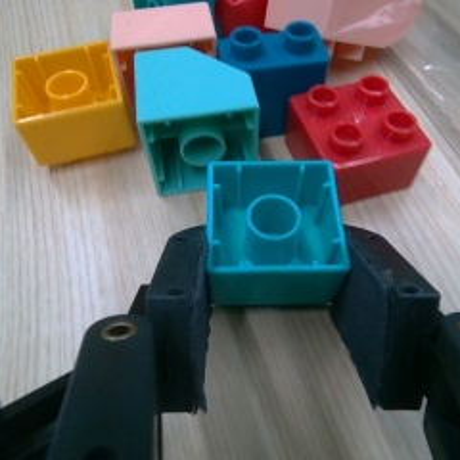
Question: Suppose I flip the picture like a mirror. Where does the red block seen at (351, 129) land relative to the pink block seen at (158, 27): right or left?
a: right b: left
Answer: b

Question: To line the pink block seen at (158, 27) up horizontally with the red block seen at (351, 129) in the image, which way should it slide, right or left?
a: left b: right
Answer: b

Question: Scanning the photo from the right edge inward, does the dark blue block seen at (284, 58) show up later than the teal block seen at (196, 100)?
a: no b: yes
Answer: a

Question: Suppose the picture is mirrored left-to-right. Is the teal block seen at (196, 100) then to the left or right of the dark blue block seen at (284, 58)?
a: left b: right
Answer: b

